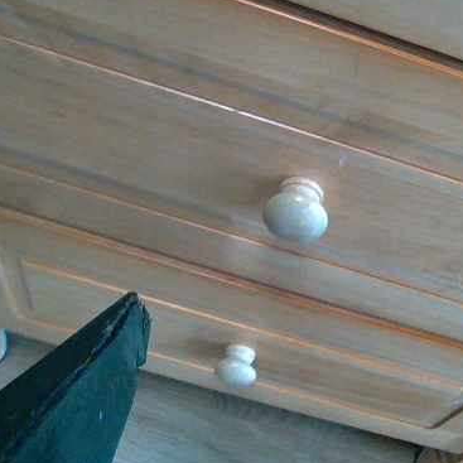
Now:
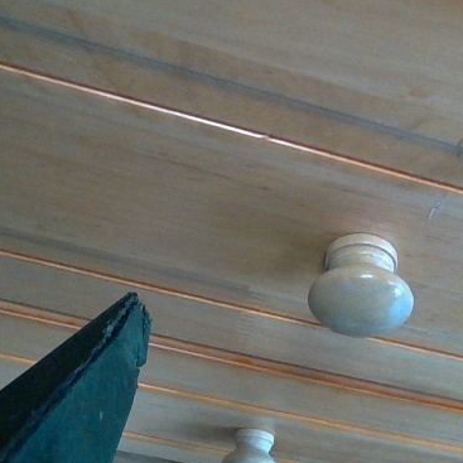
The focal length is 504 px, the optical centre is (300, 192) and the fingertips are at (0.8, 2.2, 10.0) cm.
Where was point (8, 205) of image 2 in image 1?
[80, 152]
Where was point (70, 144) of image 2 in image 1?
[122, 112]
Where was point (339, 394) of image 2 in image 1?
[299, 310]
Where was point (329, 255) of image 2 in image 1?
[279, 190]
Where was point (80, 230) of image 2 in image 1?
[124, 171]
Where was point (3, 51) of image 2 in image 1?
[90, 55]
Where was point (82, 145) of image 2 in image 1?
[130, 113]
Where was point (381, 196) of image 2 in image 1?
[308, 150]
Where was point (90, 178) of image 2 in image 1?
[133, 134]
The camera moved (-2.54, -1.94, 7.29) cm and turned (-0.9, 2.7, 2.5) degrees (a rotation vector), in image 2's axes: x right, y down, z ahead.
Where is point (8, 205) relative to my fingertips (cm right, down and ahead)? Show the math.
Same point in image 1: (80, 152)
Lens distortion: small
With the camera's turn undone = (80, 152) rotated by (0.9, -2.7, -2.5) degrees = (49, 153)
Disparity in y = 153 - 205 = -52 px
Pixels from centre = 153 - 192 = -39 px
Depth = (focal length * move down - pixels from centre * move ahead) / disparity = (504 * (-1.94) - (-39) * 7.29) / (-52) = (-977.76 - (-284.31)) / (-52) = -693.45 / (-52) = 13.3 cm
Right of the camera = (x - centre x) * depth / focal length = (8 - 300) * 13.3 / 504 = -7.7 cm
Down from the camera = (y - centre y) * depth / focal length = (205 - 192) * 13.3 / 504 = 0.3 cm
Offset = (right, down, depth) - fingertips = (-7.7, 0.3, 13.3) - (0.8, 2.2, 10.0) = (-8.5, -1.9, 3.3) cm
Between the fingers? no
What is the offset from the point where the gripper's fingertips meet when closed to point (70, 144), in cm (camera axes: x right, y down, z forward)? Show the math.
Same point in image 1: (122, 112)
Lens distortion: small
With the camera's turn undone = (122, 112) rotated by (0.9, -2.7, -2.5) degrees = (91, 111)
Disparity in y = 111 - 144 = -33 px
Pixels from centre = 111 - 192 = -81 px
Depth = (focal length * move down - pixels from centre * move ahead) / disparity = (504 * (-1.94) - (-81) * 7.29) / (-33) = (-977.76 - (-590.49)) / (-33) = -387.27 / (-33) = 11.7 cm
Right of the camera = (x - centre x) * depth / focal length = (70 - 300) * 11.7 / 504 = -5.3 cm
Down from the camera = (y - centre y) * depth / focal length = (144 - 192) * 11.7 / 504 = -1.1 cm
Offset = (right, down, depth) - fingertips = (-5.3, -1.1, 11.7) - (0.8, 2.2, 10.0) = (-6.1, -3.3, 1.7) cm
Between the fingers? no
